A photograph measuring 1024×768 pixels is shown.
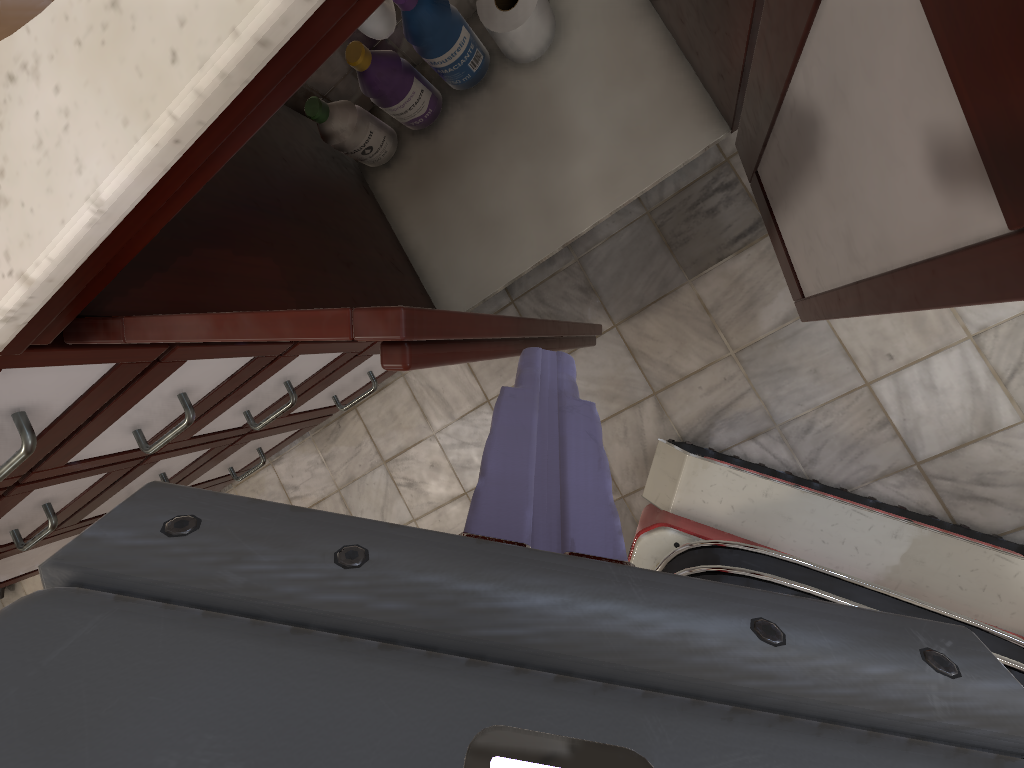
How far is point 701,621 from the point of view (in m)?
0.070

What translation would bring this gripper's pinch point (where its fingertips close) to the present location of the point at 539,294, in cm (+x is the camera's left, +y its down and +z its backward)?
(-4.2, -17.5, -80.0)

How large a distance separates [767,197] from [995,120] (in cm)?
54.7

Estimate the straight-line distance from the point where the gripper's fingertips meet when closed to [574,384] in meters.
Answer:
0.036

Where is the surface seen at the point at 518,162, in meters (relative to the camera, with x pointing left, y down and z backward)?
(-0.012, -0.400, -0.916)

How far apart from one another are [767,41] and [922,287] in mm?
295

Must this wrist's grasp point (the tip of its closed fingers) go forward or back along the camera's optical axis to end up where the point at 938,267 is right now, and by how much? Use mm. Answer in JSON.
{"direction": "forward", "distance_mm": 120}

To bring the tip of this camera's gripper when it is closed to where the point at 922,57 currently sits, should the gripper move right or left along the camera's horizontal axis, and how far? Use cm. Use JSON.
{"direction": "right", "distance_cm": 20.8}

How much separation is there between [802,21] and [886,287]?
22.1cm

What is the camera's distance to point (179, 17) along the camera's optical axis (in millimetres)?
230

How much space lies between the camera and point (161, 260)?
1.641 feet

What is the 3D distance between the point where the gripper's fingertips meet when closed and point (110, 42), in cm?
26.6

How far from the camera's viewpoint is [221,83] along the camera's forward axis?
0.233 metres

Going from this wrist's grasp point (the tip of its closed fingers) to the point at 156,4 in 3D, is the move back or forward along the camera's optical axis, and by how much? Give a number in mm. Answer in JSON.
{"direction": "forward", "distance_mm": 26}

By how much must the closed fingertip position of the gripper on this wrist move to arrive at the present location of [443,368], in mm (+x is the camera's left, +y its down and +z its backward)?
(161, -31, -888)

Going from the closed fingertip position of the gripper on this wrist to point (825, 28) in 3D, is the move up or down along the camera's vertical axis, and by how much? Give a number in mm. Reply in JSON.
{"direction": "up", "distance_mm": 257}

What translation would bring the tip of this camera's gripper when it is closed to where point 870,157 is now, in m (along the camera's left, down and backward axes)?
(-0.252, -0.164, -0.167)

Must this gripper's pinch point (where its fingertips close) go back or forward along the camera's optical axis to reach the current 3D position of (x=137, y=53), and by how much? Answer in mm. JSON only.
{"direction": "forward", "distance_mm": 32}

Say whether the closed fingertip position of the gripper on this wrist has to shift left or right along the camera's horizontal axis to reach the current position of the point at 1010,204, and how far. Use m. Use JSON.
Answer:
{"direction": "right", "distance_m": 0.224}

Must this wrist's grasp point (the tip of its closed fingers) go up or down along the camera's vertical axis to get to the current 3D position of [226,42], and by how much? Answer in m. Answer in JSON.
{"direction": "up", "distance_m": 0.147}
